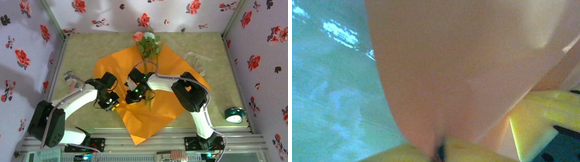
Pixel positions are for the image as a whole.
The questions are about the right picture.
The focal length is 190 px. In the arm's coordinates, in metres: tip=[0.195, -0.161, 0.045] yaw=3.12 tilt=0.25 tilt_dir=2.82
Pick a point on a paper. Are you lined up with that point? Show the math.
Paper: pixel (455, 55)
Where the gripper would land: (427, 97)
Error right in the image ≈ 0.017 m
Error up in the image ≈ 0.025 m
Image right, in the arm's axes = (cos(yaw), sin(yaw)) = (cos(3.12), sin(3.12)) = (-1.000, 0.022)
Image up, in the arm's axes = (-sin(yaw), cos(yaw)) = (-0.022, -1.000)
Move = error right · image right + error up · image up = 0.017 · (-1.000, 0.022) + 0.025 · (-0.022, -1.000) = (-0.018, -0.025) m
Goal = tip + move = (0.195, -0.161) + (-0.018, -0.025) = (0.177, -0.186) m
Length of the move = √((-0.018)² + (-0.025)²) = 0.031 m
Lined up (within 0.02 m)? 0.031 ≥ 0.02, so no
